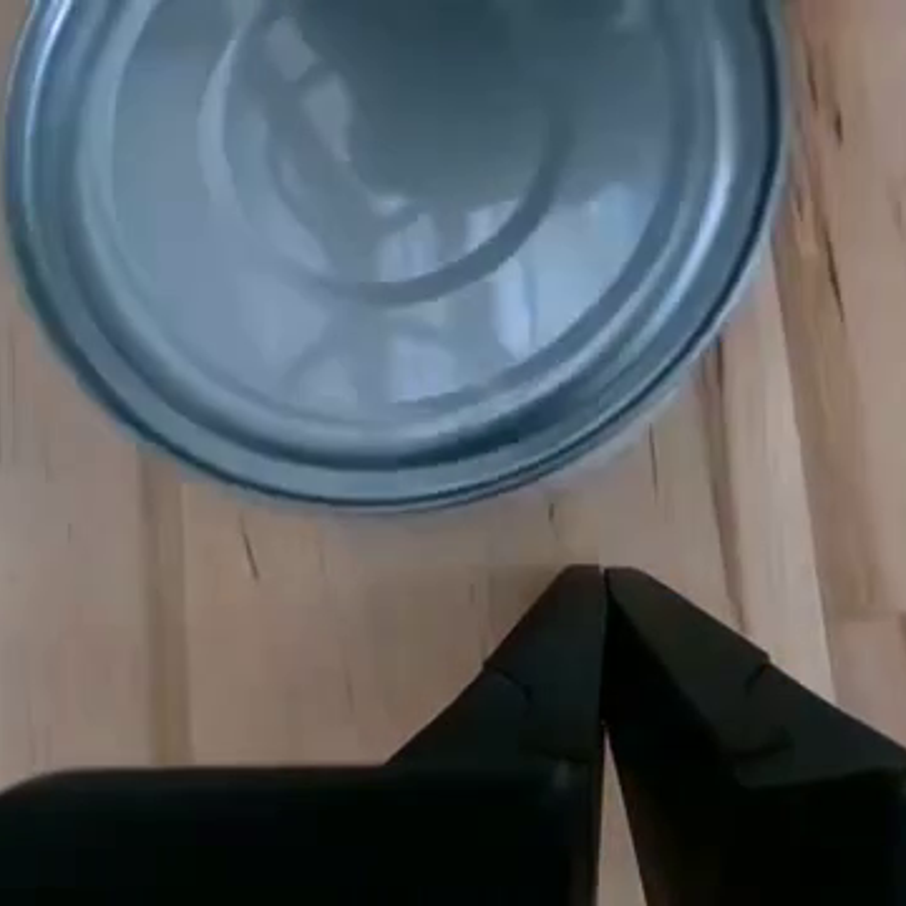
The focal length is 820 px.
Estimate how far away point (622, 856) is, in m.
0.101
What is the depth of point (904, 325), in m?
0.107
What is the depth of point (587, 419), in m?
0.101
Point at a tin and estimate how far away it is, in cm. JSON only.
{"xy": [386, 215], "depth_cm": 10.1}
